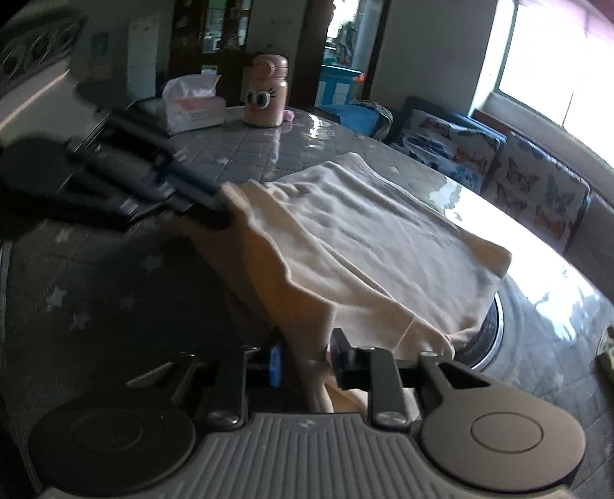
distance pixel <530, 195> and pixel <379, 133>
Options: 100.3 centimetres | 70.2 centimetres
100.3 centimetres
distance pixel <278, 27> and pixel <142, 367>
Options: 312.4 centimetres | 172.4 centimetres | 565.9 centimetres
312.4 centimetres
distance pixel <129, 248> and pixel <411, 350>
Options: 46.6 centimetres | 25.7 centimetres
25.7 centimetres
